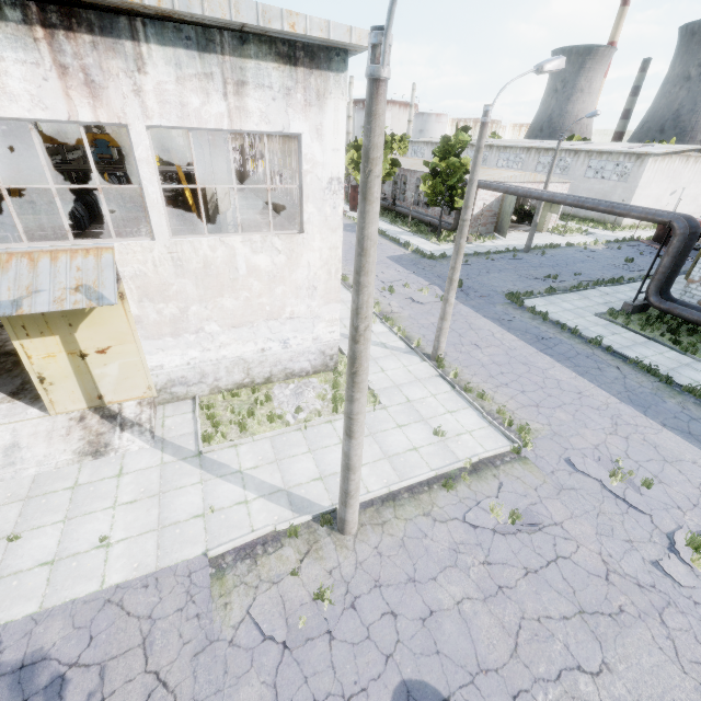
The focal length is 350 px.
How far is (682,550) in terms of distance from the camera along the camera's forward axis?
8234 mm

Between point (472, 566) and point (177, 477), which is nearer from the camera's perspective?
point (472, 566)

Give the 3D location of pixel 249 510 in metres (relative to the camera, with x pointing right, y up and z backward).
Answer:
(-2.50, -3.96, -8.66)

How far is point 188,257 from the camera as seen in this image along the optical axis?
9891mm

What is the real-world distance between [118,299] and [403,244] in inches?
978

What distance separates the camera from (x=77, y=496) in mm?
8773

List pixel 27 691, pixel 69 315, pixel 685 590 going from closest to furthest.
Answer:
pixel 27 691 < pixel 685 590 < pixel 69 315

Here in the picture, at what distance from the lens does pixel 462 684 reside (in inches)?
239

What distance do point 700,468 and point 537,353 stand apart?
6.70 metres

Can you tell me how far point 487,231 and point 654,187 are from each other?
2332 centimetres

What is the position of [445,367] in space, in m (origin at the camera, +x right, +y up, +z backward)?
(3.94, -0.71, -14.57)

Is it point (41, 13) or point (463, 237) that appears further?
point (463, 237)

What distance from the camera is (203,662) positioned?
243 inches

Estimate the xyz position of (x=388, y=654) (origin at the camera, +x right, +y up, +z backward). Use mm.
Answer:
(686, -5522, -6367)

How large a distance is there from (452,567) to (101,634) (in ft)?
22.8

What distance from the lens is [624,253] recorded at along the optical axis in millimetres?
32219

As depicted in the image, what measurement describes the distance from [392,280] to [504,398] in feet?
39.8

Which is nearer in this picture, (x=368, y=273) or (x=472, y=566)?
(x=368, y=273)

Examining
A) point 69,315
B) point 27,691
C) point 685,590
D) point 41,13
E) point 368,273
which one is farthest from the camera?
point 69,315

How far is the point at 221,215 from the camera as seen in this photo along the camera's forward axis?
13.6m

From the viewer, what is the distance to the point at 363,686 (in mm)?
5984

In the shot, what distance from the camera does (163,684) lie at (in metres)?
5.89

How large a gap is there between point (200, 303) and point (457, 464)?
29.4ft
